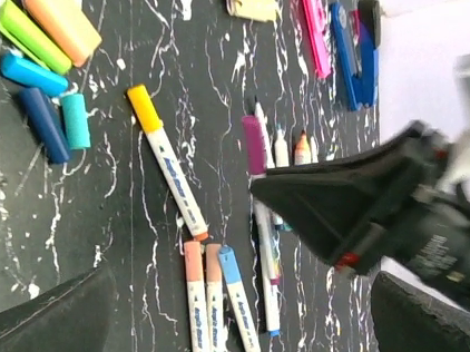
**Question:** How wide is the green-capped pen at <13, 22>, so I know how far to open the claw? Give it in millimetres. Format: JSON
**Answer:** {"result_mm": 14}

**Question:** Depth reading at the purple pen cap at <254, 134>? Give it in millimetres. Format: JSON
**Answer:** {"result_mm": 310}

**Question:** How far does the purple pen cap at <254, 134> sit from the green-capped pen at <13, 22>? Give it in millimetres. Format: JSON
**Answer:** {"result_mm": 159}

